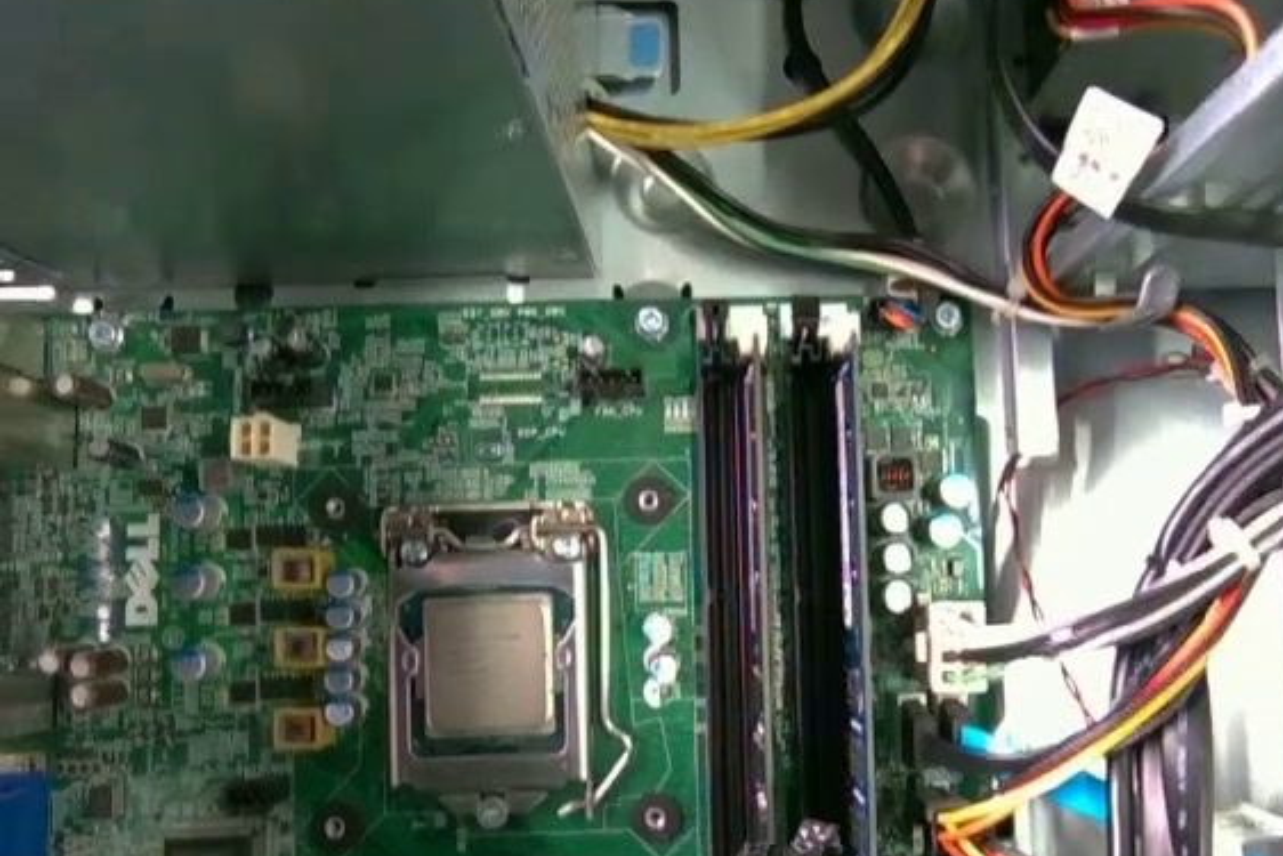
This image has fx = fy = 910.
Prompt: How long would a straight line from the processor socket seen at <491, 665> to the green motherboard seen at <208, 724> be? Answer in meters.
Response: 0.070 meters.

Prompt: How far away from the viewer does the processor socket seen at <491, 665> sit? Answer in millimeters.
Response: 209 millimeters.

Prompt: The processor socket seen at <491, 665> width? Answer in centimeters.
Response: 3.0 centimeters.

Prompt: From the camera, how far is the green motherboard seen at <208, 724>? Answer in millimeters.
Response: 212 millimeters.

